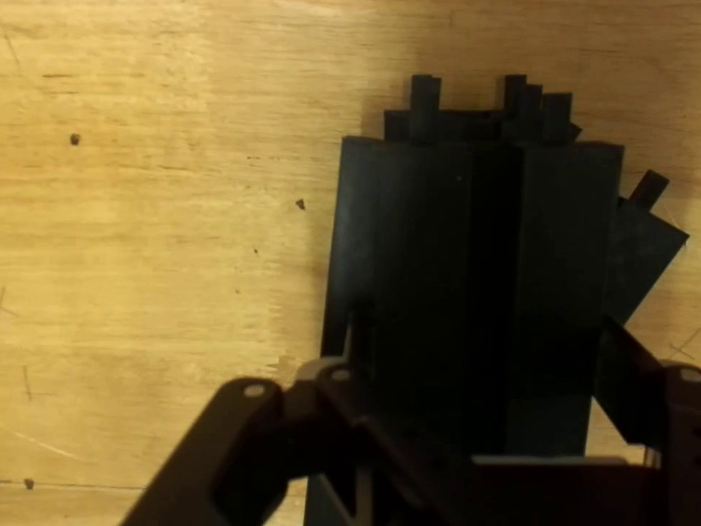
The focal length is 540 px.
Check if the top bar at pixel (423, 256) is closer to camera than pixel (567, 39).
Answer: yes
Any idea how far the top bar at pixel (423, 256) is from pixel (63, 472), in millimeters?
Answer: 226 mm
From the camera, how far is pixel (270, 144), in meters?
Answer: 0.21 m
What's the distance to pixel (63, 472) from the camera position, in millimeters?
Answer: 267 mm
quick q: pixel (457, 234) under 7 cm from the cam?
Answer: no
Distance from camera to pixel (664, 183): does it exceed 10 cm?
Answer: yes
